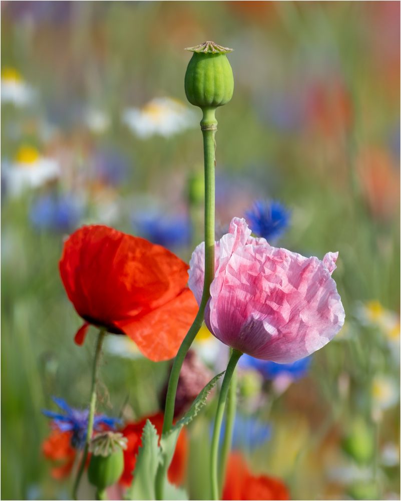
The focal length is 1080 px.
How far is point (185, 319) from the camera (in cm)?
55.5
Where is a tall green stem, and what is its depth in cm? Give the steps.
Position in the image: (210, 261)
Endpoints: (165, 431), (213, 110)
Size in pixels = sqrt((213 - 165)**2 + (431 - 110)**2) = 325 px
Actual size ~ 14.3 cm
Depth = focal length * actual size / size in pixels = 1080 * 14.3 / 325 = 47.5 cm
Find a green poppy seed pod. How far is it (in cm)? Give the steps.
Position in the image: (209, 76)
Endpoints: (208, 108), (210, 41)
Size in pixels = sqrt((210 - 208)**2 + (108 - 41)**2) = 67 px
Actual size ~ 2.9 cm
Depth = focal length * actual size / size in pixels = 1080 * 2.9 / 67 = 46.7 cm
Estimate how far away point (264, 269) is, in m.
0.487
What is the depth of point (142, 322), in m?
0.550
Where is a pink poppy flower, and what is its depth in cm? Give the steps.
Position in the image: (268, 297)
Endpoints: (192, 256), (335, 333)
Size in pixels = sqrt((335 - 192)**2 + (333 - 256)**2) = 162 px
Actual size ~ 7.3 cm
Depth = focal length * actual size / size in pixels = 1080 * 7.3 / 162 = 48.7 cm
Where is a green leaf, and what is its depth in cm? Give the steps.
Position in the image: (182, 422)
Endpoints: (158, 474), (223, 371)
Size in pixels = sqrt((223 - 158)**2 + (474 - 371)**2) = 122 px
Actual size ~ 5.5 cm
Depth = focal length * actual size / size in pixels = 1080 * 5.5 / 122 = 48.7 cm
